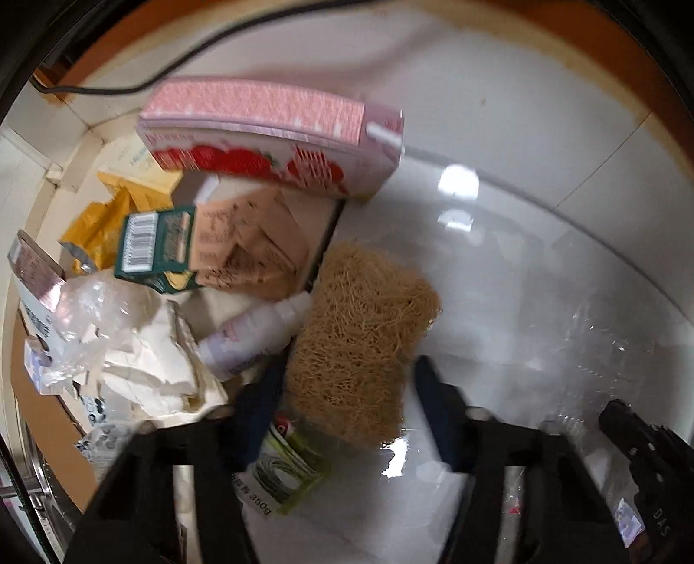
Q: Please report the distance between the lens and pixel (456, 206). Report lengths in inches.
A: Approx. 6.0 in.
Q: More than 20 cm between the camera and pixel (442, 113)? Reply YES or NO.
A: NO.
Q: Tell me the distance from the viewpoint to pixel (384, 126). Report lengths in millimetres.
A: Approx. 107 mm.
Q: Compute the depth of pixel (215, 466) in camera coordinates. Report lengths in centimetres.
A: Approx. 5.4 cm.
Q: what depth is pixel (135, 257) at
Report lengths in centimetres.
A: Approx. 10.9 cm.
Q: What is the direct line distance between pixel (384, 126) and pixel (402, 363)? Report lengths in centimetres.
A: Approx. 10.6 cm.
